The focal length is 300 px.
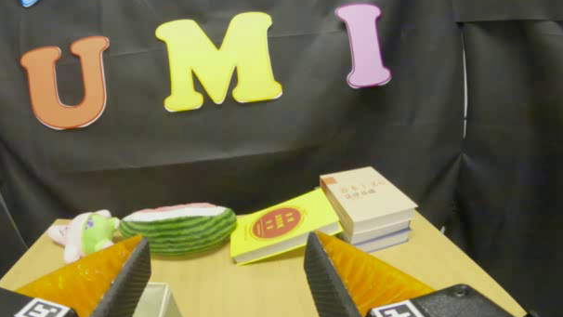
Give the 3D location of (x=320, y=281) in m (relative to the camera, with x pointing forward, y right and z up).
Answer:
(0.122, 0.019, -0.063)

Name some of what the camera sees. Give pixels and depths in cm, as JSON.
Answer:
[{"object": "small plush toy", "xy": [83, 233], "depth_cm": 56.4}, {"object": "yellow book", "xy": [283, 225], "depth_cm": 70.5}, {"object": "watermelon-slice toy", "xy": [178, 227], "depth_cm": 64.9}]

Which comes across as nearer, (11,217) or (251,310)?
(251,310)

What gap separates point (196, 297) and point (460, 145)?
3.650 ft

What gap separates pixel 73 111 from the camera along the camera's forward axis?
736 millimetres

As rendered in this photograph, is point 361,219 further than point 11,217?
No

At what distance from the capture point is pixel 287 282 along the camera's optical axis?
0.578 meters

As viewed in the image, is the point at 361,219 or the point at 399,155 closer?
the point at 361,219

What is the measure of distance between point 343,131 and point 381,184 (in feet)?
0.885

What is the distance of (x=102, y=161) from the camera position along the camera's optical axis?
80.8cm

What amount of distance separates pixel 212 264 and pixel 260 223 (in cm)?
17.1

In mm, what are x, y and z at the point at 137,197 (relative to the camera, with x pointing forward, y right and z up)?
(868, -450, -155)

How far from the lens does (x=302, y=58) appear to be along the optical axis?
84.0cm

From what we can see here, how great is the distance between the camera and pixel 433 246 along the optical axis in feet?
2.067

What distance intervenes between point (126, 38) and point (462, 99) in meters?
1.201

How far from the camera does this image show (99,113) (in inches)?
29.99

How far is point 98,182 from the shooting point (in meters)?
0.824

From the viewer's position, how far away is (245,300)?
522 millimetres
